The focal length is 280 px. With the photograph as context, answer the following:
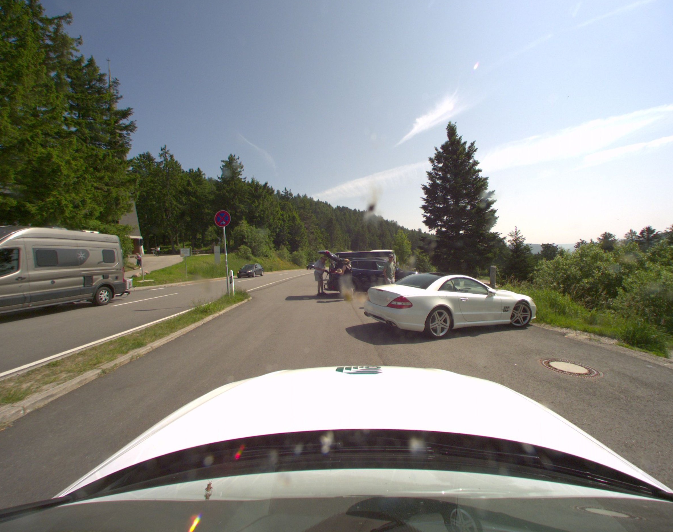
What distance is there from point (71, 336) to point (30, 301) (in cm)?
360

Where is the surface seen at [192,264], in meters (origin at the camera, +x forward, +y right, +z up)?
(34.82, -17.22, 0.25)

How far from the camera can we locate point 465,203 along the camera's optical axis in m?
18.6

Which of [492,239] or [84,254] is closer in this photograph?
[84,254]

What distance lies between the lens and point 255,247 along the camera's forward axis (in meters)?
51.5

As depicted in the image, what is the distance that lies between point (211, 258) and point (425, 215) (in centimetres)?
3338

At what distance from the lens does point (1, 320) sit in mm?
7664

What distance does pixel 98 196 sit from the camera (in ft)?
79.1

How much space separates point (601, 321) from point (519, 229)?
2452cm

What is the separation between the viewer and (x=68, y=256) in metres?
9.60

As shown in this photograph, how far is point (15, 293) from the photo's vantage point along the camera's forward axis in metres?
7.97

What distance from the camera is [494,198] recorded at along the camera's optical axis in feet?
56.2

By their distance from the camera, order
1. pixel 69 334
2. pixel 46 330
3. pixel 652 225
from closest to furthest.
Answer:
pixel 69 334
pixel 46 330
pixel 652 225

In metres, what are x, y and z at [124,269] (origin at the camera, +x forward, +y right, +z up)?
(11.58, -8.32, -0.12)

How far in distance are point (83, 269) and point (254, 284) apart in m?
9.34

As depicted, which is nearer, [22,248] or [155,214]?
[22,248]

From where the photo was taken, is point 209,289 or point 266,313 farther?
point 209,289

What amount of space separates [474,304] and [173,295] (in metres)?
13.2

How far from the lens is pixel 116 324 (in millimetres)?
7119

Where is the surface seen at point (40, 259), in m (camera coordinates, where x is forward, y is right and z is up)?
(8.61, -8.52, 0.19)

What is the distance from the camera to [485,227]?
19.4 metres

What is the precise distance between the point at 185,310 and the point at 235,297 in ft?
5.31

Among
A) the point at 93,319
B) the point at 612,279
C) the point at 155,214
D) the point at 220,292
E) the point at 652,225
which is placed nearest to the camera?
the point at 93,319
